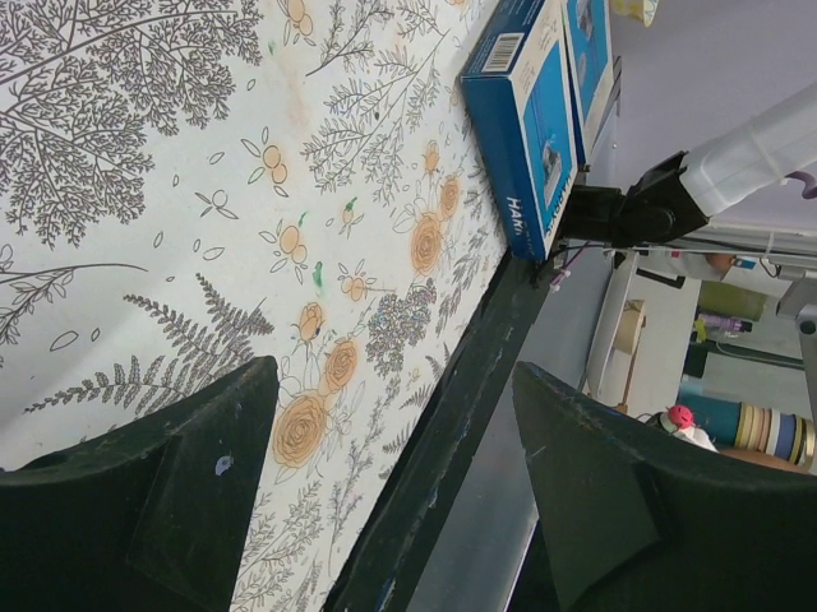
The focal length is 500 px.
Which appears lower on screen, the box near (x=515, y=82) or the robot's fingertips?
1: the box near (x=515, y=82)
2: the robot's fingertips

2

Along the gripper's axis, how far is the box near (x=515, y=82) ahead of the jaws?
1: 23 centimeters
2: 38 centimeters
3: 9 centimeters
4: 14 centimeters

1

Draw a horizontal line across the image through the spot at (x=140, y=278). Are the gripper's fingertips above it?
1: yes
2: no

2

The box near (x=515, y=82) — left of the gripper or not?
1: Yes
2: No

2

